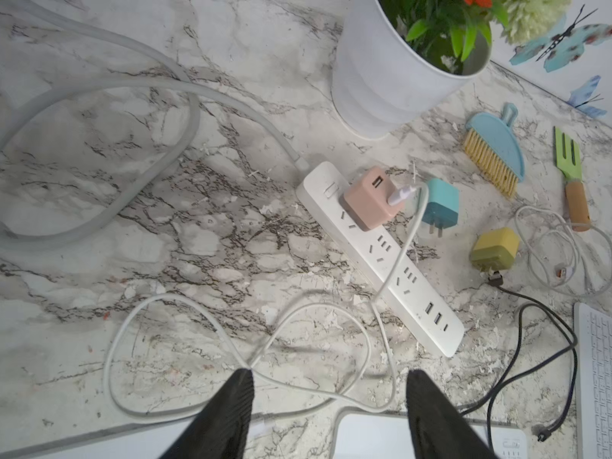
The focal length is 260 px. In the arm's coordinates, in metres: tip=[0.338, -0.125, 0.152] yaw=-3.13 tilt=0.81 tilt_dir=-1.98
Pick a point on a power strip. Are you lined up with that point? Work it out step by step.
Power strip: pixel (381, 258)
Where the gripper would land if lowered straight down: (261, 336)
Offset right in the picture ≈ 0.106 m
Offset up in the picture ≈ 0.066 m
Picture right, in the arm's axes = (cos(yaw), sin(yaw)) = (cos(-3.13), sin(-3.13)) = (-1.000, -0.012)
Picture up, in the arm's axes = (-sin(yaw), cos(yaw)) = (0.012, -1.000)
Move = offset right * picture right + offset up * picture up = 0.106 * (-1.000, -0.012) + 0.066 * (0.012, -1.000) = (-0.105, -0.067) m
New position = tip + move = (0.338, -0.125) + (-0.105, -0.067) = (0.233, -0.192) m
Length of the move = sqrt((-0.105)^2 + (-0.067)^2) = 0.125 m
Lined up (within 0.02 m)? 0.125 >= 0.02, so no
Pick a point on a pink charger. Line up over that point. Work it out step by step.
Pink charger: pixel (371, 198)
Where the gripper would land if lowered straight down: (261, 336)
Offset right in the picture ≈ 0.068 m
Offset up in the picture ≈ 0.102 m
Picture right, in the arm's axes = (cos(yaw), sin(yaw)) = (cos(-3.13), sin(-3.13)) = (-1.000, -0.012)
Picture up, in the arm's axes = (-sin(yaw), cos(yaw)) = (0.012, -1.000)
Move = offset right * picture right + offset up * picture up = 0.068 * (-1.000, -0.012) + 0.102 * (0.012, -1.000) = (-0.067, -0.103) m
New position = tip + move = (0.338, -0.125) + (-0.067, -0.103) = (0.271, -0.228) m
Length of the move = sqrt((-0.067)^2 + (-0.103)^2) = 0.123 m
Already lined up (within 0.02 m)? 0.123 >= 0.02, so no
